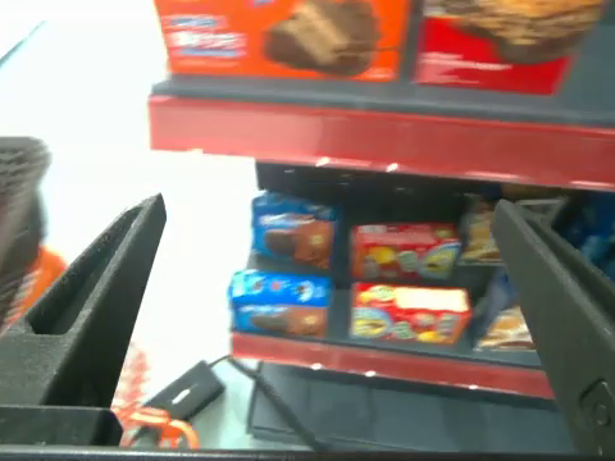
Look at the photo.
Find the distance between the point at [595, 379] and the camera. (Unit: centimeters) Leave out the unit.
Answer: 8.3
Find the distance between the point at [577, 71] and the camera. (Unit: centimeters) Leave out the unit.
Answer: 30.6
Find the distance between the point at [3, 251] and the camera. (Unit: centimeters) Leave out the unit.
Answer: 28.2
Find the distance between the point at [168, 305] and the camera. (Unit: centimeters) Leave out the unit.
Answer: 113.6
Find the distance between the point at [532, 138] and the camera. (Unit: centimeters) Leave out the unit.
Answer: 27.7
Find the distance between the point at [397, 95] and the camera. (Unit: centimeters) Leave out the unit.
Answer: 28.5
